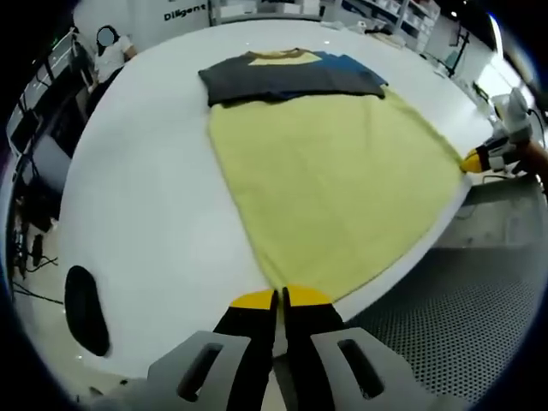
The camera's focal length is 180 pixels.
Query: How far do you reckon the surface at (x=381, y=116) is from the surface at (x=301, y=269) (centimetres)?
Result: It's about 24.1 centimetres.
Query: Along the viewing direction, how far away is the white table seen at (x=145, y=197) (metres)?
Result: 0.149 metres, roughly.
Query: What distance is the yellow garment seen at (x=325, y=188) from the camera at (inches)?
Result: The yellow garment seen at (x=325, y=188) sits about 6.3 inches away.
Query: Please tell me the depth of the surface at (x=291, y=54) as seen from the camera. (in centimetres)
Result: It's 28.6 centimetres away.
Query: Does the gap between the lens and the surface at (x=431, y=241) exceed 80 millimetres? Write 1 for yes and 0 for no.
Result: 1
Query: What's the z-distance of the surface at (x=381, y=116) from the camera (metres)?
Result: 0.216 metres, roughly.
